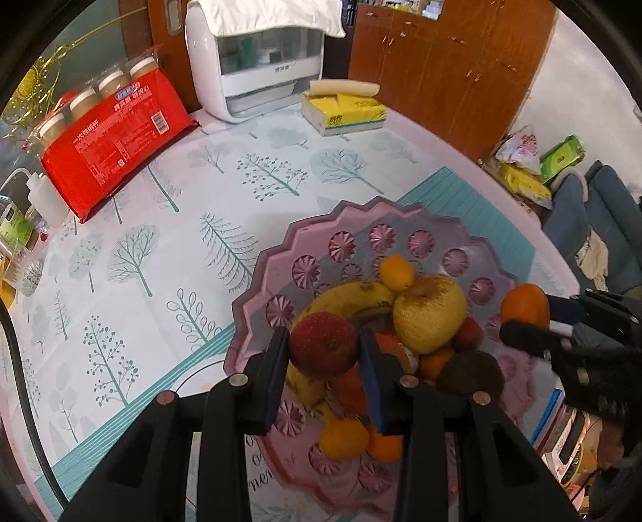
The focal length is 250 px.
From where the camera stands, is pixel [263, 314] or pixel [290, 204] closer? pixel [263, 314]
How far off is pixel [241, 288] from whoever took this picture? 25.0 centimeters
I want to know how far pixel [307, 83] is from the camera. 41.4 centimeters
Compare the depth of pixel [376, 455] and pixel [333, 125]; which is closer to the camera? pixel [376, 455]
